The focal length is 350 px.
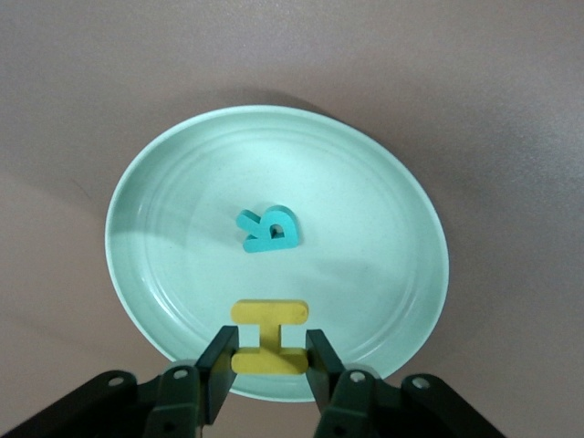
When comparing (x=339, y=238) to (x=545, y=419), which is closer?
(x=339, y=238)

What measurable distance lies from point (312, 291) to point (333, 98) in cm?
12.1

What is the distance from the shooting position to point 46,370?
1.005 ft

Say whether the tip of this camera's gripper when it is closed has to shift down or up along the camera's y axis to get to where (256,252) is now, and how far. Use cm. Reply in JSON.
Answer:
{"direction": "up", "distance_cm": 4.4}

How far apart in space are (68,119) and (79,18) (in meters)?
0.055

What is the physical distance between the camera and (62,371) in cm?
30.4

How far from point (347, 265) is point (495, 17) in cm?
14.9

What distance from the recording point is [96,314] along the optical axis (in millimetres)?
271

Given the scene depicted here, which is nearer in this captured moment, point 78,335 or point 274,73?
point 274,73

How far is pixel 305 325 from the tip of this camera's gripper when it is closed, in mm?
82

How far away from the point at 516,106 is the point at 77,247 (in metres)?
0.284

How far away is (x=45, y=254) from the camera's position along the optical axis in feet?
0.827

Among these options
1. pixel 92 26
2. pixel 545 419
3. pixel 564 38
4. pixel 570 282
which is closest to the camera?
pixel 564 38

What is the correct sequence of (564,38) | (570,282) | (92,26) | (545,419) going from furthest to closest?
1. (545,419)
2. (570,282)
3. (92,26)
4. (564,38)

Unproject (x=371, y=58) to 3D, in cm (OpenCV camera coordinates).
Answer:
(3.8, -8.2, 17.5)

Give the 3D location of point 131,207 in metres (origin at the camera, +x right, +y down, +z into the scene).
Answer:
(-0.095, -0.009, 0.206)

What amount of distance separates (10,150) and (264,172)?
6.41 inches

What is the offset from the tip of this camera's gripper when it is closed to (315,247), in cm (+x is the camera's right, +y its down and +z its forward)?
(2.3, -4.7, 5.5)

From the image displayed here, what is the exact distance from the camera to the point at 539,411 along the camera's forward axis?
0.851 ft

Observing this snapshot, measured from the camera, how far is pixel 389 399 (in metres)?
0.106

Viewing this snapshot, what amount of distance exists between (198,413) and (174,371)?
30mm

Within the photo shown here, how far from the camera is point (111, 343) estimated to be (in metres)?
0.282

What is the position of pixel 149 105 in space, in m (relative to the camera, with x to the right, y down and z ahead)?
(-0.082, -0.066, 0.198)

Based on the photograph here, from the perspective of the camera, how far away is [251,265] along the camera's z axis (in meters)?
0.231

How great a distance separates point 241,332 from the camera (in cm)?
20.9

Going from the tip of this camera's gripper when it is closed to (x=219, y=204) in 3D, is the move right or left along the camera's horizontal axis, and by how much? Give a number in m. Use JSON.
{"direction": "left", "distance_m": 0.036}

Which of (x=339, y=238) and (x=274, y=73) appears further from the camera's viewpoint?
(x=339, y=238)
